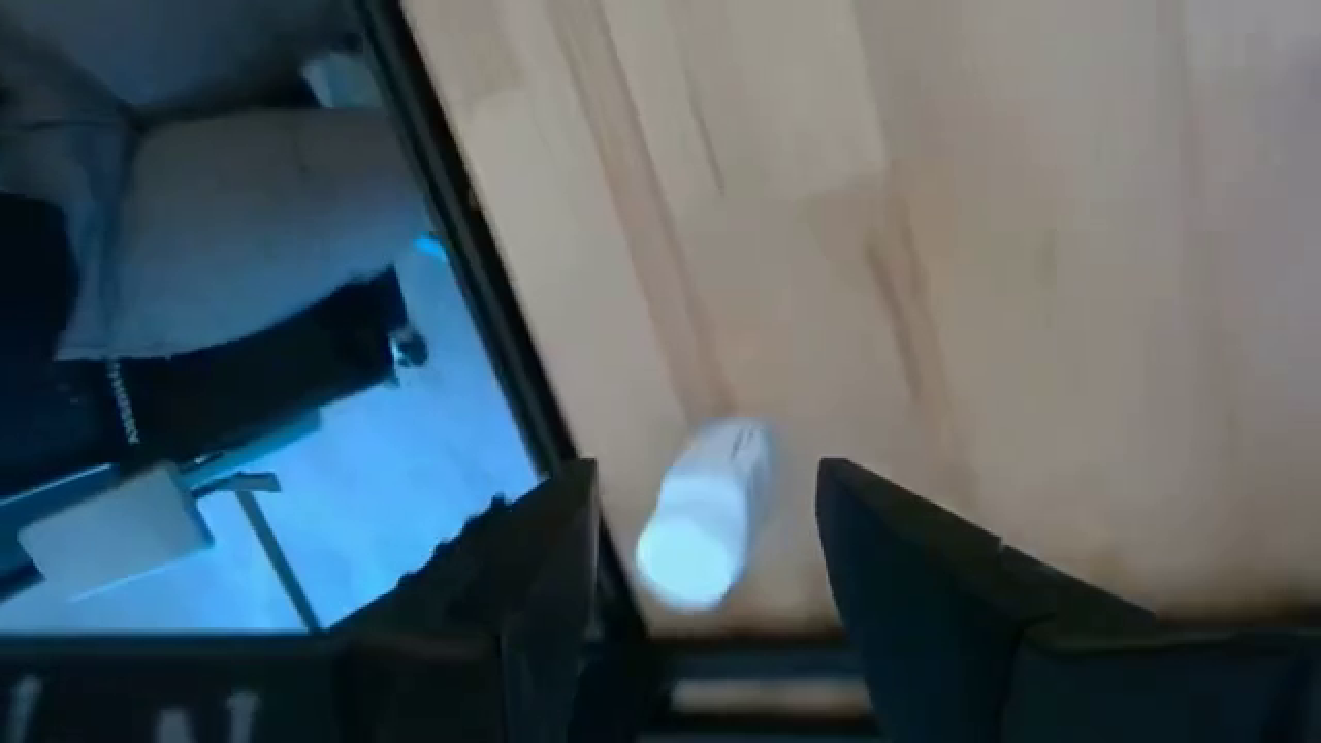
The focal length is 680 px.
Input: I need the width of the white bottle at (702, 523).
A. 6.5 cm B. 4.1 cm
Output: B
